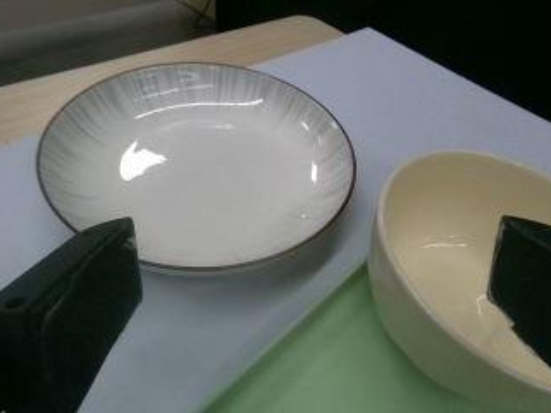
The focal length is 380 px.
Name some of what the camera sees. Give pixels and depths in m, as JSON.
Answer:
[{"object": "plate", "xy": [197, 164], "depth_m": 0.247}]

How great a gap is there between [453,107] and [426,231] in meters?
0.201

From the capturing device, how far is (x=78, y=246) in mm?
72

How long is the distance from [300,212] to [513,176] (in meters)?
0.116

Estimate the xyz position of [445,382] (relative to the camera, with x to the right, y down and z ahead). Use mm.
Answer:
(65, 67, 142)

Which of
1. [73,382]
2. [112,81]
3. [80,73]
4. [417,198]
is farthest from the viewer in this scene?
[80,73]

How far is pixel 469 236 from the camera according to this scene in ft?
0.692

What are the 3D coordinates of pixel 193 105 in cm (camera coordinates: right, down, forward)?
(-6.1, -7.5, 27.7)

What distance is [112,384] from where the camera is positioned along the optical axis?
157 mm

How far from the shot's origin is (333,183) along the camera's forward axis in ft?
0.755

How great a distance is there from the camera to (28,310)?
0.055m

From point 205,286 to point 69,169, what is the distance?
0.104m

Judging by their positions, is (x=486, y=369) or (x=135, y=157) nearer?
(x=486, y=369)

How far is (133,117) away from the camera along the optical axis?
258 mm

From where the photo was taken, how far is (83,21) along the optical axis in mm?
1345

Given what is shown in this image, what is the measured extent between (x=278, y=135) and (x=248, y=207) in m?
0.071

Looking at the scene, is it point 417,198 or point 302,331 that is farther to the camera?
point 417,198

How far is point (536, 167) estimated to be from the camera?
0.310m
